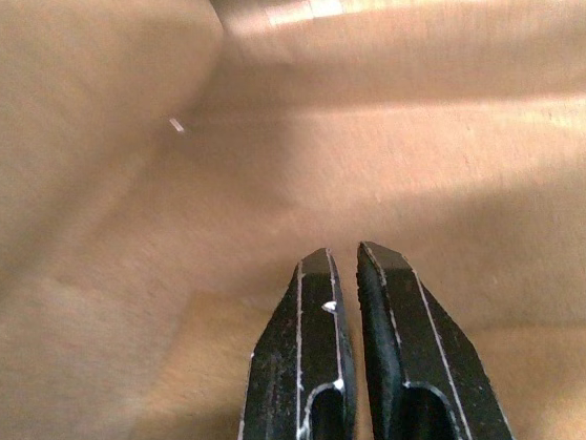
> How far into the scene is the surface at (557, 201), counting from the camera?
[a] 114 mm [b] 223 mm
[a]
> For my depth test, please say which of the surface at (104, 377) and the surface at (419, 132) is the farther object.
[a] the surface at (419, 132) [b] the surface at (104, 377)
[a]
> For this image, determine the depth of the surface at (420, 298).
[a] 73 mm [b] 47 mm
[a]
> Can you tell how far the surface at (112, 226) is from the camera?
[a] 53 mm [b] 114 mm
[b]
